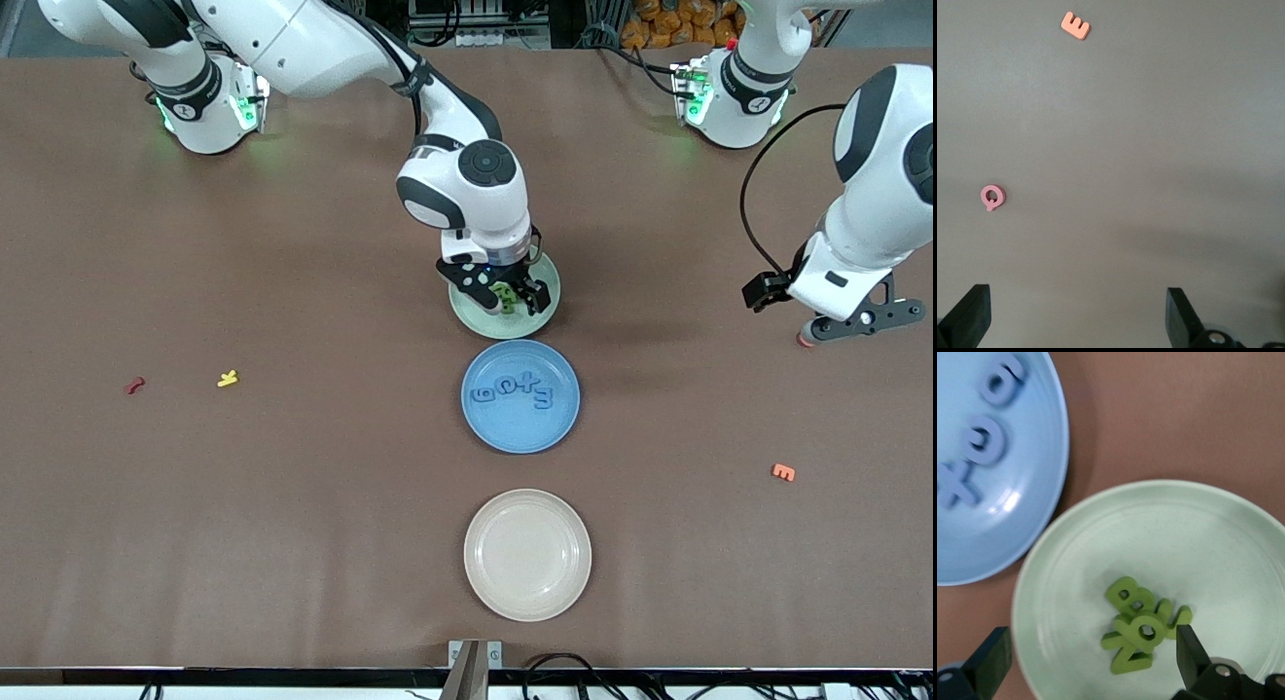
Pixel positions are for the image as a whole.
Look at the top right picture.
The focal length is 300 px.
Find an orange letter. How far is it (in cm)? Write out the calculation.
Pixel: (1076, 25)
Edge pixels: (1064, 19), (1087, 33)
Size in the image = sqrt((1087 - 1064)**2 + (33 - 19)**2) = 27 px
True size ~ 3.4 cm
Distance from the camera = focal length * true size / size in the image = 300 * 3.4 / 27 = 37.8 cm
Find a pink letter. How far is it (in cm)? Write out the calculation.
Pixel: (992, 196)
Edge pixels: (988, 185), (998, 206)
Size in the image = sqrt((998 - 988)**2 + (206 - 185)**2) = 23 px
True size ~ 3.2 cm
Distance from the camera = focal length * true size / size in the image = 300 * 3.2 / 23 = 41.7 cm
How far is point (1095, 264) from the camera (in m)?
0.43
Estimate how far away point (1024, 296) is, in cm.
45.7
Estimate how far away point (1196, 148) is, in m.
0.38
